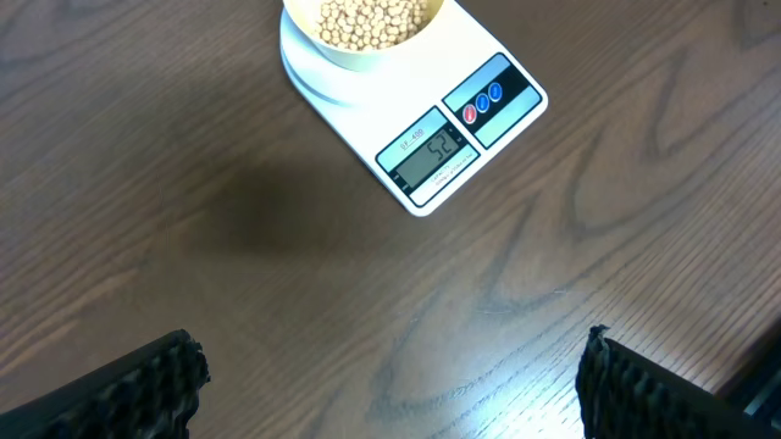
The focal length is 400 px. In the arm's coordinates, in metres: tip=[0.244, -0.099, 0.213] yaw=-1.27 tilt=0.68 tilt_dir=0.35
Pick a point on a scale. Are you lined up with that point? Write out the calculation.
Scale: at (365, 116)
Spot straight below the gripper: (402, 325)
Offset right in the image ≈ -0.030 m
Offset up in the image ≈ 0.164 m
Image right, in the arm's axes = (cos(yaw), sin(yaw)) = (cos(-1.27), sin(-1.27)) = (0.296, -0.955)
Image up, in the arm's axes = (-sin(yaw), cos(yaw)) = (0.955, 0.296)
Move = offset right × image right + offset up × image up = -0.030 × (0.296, -0.955) + 0.164 × (0.955, 0.296) = (0.148, 0.077) m
Target = tip + move = (0.244, -0.099) + (0.148, 0.077) = (0.392, -0.022) m
Length of the move = √(0.148² + 0.077²) = 0.167 m
Lined up (within 0.02 m)? 0.167 ≥ 0.02, so no
